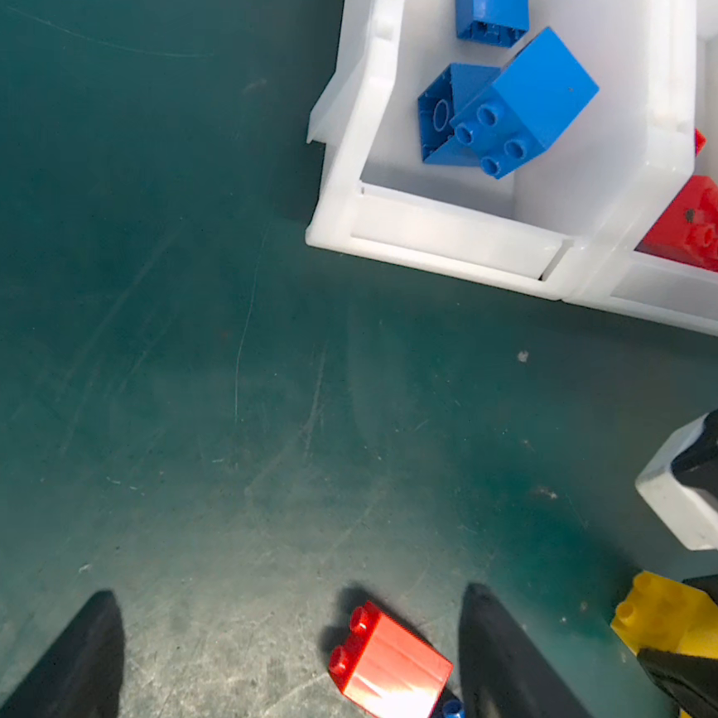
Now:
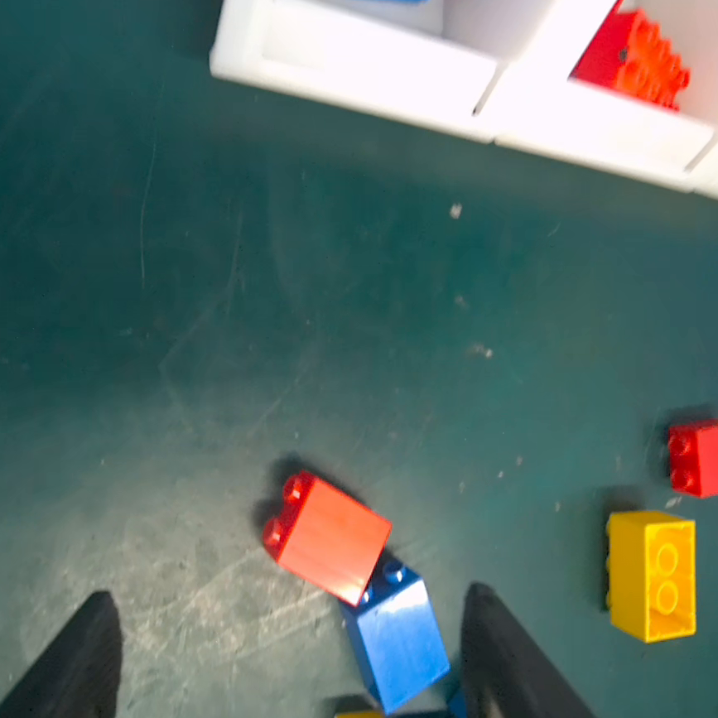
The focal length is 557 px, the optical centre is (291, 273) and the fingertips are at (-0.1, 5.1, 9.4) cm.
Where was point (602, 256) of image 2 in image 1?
[671, 404]
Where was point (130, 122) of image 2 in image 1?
[233, 277]
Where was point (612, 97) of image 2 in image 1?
[677, 267]
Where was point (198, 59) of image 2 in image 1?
[294, 223]
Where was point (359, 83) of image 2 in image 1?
[435, 255]
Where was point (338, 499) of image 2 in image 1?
[401, 633]
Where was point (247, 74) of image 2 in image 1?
[338, 246]
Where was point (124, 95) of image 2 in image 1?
[230, 254]
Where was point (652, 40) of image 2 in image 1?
out of view
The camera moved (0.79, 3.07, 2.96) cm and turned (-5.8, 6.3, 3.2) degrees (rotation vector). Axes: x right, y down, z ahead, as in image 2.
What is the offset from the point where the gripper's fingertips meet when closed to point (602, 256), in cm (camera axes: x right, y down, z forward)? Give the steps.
Match in image 1: (671, 404)
Lens distortion: small, but non-square pixels can throw off triangulation
Depth by eye ≈ 28.1 cm
Right of the camera = (x - centre x) × depth / focal length = (602 - 291) × 28.1 / 557 = 15.7 cm
Down from the camera = (y - centre y) × depth / focal length = (256 - 273) × 28.1 / 557 = -0.9 cm
Offset = (right, down, depth) - fingertips = (15.7, -0.9, 28.1) - (-0.1, 5.1, 9.4) = (15.8, -6.0, 18.7) cm
Is that point where the fingertips would close? no
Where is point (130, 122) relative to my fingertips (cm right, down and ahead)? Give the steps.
Match in image 1: (233, 277)
Lens distortion: small, but non-square pixels can throw off triangulation
Depth by eye ≈ 20.5 cm
Right of the camera ≈ -5.9 cm
Down from the camera ≈ -5.2 cm
Offset = (right, down, depth) - fingertips = (-5.9, -5.2, 20.5) - (-0.1, 5.1, 9.4) = (-5.8, -10.3, 11.1) cm
Is that point where the fingertips would close? no
